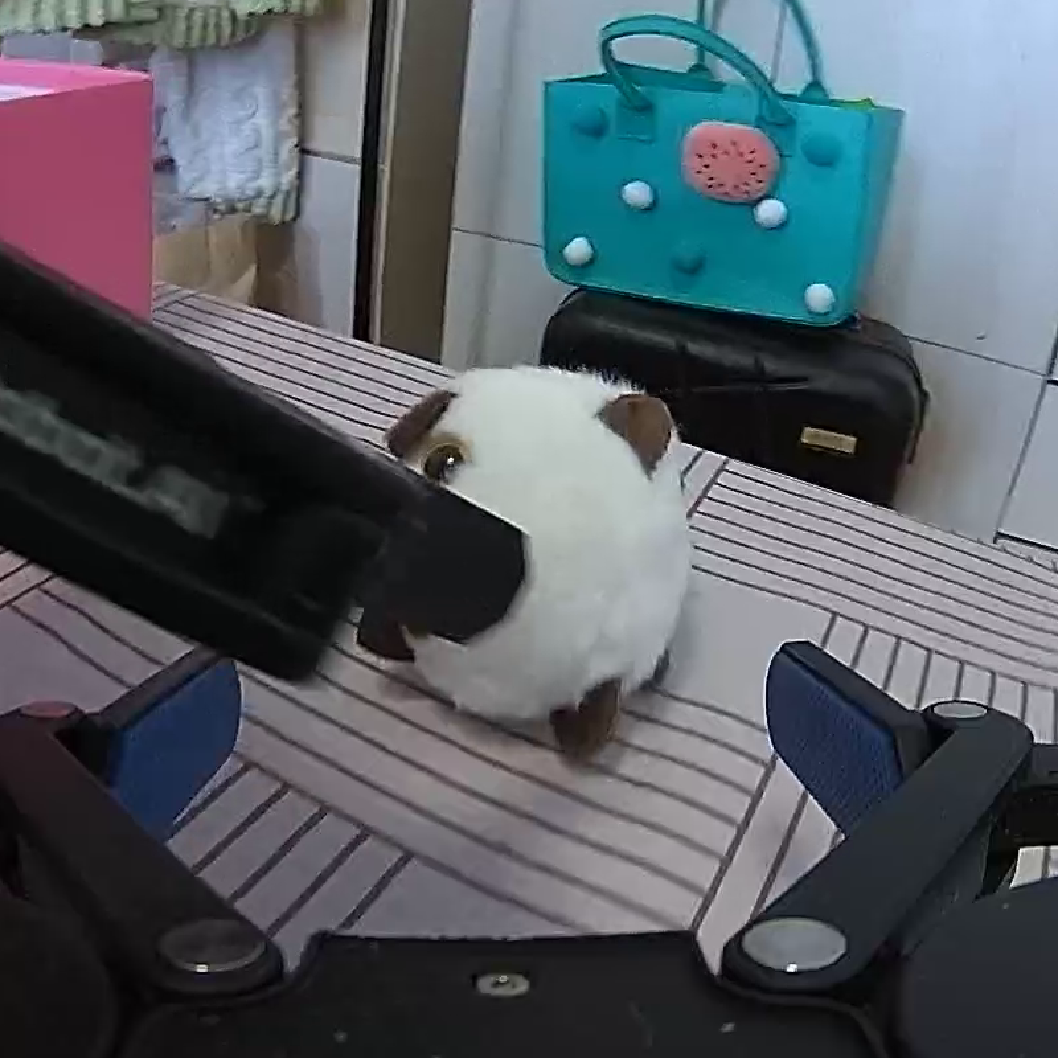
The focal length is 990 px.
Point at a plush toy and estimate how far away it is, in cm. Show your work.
Location: (578, 569)
Edge pixels: (513, 727), (552, 368)
Span in the image = √((552 - 513)² + (727 - 368)²) = 361 px
Actual span ≈ 7.7 cm
Depth = focal length × actual span / span in the image = 990 × 7.7 / 361 = 21.1 cm
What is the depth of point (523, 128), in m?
1.082
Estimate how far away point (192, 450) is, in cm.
8.9
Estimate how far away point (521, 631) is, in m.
0.191
